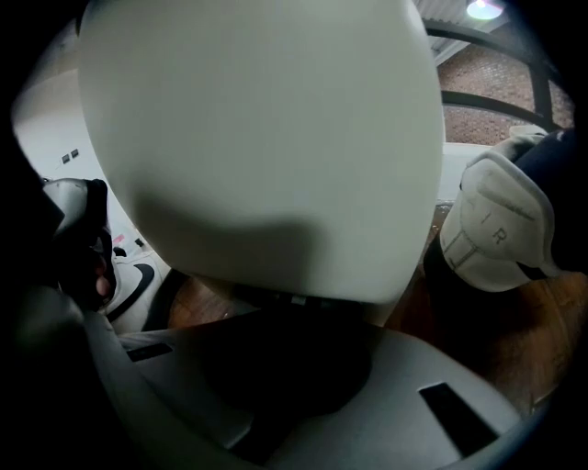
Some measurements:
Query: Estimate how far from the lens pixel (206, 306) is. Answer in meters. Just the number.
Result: 0.256
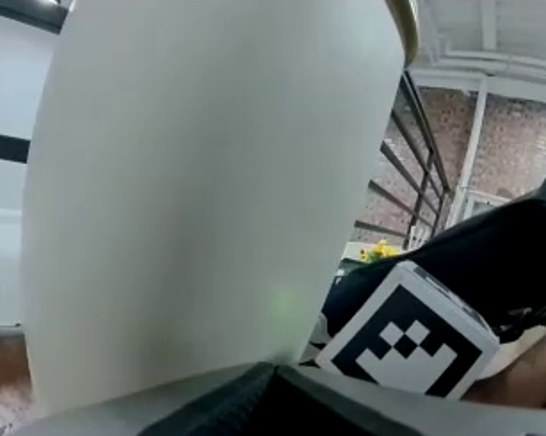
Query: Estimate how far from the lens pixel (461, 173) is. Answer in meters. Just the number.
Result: 3.621
